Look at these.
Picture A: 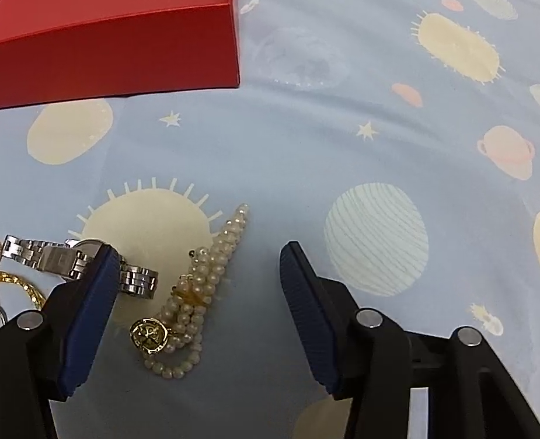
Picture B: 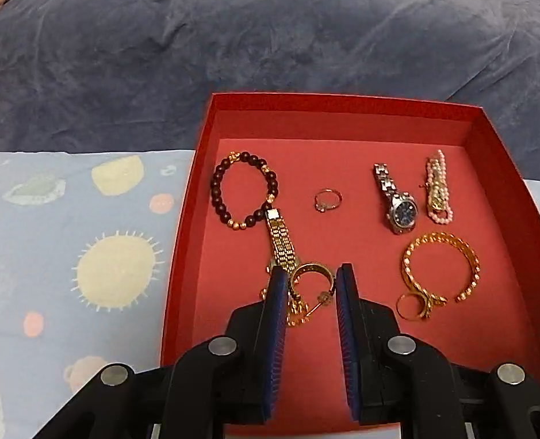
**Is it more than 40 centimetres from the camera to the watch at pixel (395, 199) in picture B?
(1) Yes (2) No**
2

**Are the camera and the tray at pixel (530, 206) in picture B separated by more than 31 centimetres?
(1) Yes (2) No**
2

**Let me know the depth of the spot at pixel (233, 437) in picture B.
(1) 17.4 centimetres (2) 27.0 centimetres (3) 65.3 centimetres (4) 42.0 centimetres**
1

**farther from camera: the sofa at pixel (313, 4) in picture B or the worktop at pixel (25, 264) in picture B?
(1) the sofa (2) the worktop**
1

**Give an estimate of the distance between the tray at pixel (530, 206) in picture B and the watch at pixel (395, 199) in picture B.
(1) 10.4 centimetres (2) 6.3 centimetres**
1

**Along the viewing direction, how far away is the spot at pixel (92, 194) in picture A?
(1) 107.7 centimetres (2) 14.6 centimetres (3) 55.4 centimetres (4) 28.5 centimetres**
2

